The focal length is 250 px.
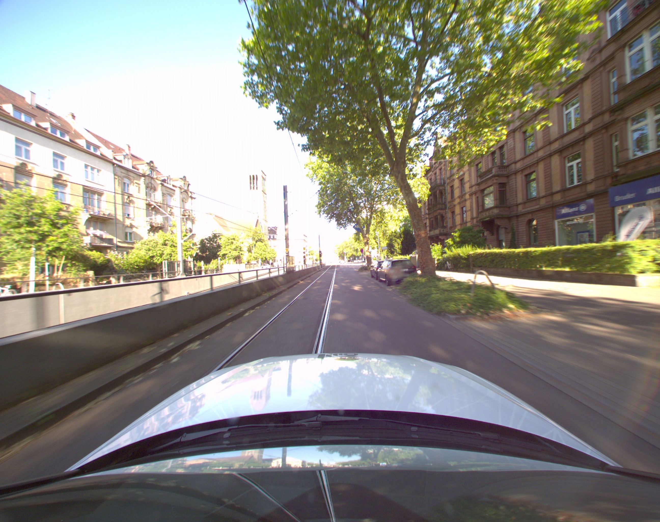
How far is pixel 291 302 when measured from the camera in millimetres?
9409

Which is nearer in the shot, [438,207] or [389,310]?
[389,310]

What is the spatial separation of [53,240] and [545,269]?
30.8 m

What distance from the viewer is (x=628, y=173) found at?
12.4 meters

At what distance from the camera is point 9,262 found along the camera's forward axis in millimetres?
20217

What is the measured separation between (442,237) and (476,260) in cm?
1856

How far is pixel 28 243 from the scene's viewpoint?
16.1 metres

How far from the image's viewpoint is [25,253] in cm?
2065

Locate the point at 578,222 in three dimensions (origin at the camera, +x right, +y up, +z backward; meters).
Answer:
(17.03, 2.52, -17.25)

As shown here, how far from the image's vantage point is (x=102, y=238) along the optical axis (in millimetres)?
31277

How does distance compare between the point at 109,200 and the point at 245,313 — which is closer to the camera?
the point at 245,313

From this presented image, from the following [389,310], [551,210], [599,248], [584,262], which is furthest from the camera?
[551,210]

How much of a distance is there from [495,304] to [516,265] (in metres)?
9.85

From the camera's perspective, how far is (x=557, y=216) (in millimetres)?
18020

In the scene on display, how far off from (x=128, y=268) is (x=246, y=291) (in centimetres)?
2928

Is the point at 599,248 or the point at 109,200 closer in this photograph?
the point at 599,248

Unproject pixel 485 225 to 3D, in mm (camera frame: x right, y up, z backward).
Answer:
(15251, 3429, -24948)

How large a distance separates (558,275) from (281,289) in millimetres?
13003

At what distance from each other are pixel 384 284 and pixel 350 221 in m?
24.7

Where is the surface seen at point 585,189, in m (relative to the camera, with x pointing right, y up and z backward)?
(16.18, 4.46, -15.95)

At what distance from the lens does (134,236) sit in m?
37.2

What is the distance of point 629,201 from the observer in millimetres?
12243

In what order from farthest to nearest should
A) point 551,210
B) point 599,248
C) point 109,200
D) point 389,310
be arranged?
1. point 109,200
2. point 551,210
3. point 599,248
4. point 389,310
